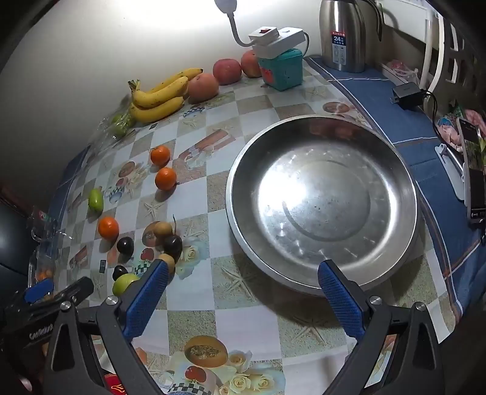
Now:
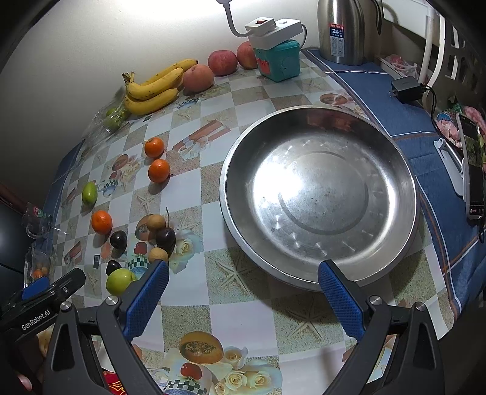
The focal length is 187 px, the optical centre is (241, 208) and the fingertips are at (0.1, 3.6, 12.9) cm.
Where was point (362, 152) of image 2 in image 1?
[364, 160]
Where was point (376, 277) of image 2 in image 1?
[378, 282]
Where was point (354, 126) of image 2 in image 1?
[356, 135]
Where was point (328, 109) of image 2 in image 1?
[331, 118]
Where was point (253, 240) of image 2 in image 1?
[258, 247]
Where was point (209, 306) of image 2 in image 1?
[214, 311]
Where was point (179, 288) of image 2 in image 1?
[184, 293]
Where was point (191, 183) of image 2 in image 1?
[197, 191]
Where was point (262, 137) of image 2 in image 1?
[267, 146]
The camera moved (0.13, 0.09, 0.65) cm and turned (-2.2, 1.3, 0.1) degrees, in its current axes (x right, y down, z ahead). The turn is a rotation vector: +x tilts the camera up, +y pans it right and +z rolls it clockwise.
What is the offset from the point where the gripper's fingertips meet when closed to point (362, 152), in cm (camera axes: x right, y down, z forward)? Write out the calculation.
In image 1: (364, 160)
Lens distortion: too large to triangulate
Estimated depth ~ 20.8 cm
Right of the camera ~ 16.5 cm
Down from the camera ~ -7.7 cm
From the fingertips = (right, down, depth) - fingertips = (16.5, -7.7, 20.8) - (0.1, 3.6, 12.9) = (16.4, -11.3, 7.9) cm
Between the fingers? no
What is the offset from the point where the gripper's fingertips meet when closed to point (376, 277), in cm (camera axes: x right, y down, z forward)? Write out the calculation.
In image 1: (378, 282)
Lens distortion: too large to triangulate
Estimated depth ~ 12.4 cm
Right of the camera ~ 11.8 cm
Down from the camera ~ 6.0 cm
From the fingertips = (right, down, depth) - fingertips = (11.8, 6.0, 12.4) - (0.1, 3.6, 12.9) = (11.7, 2.4, -0.5) cm
Between the fingers? no
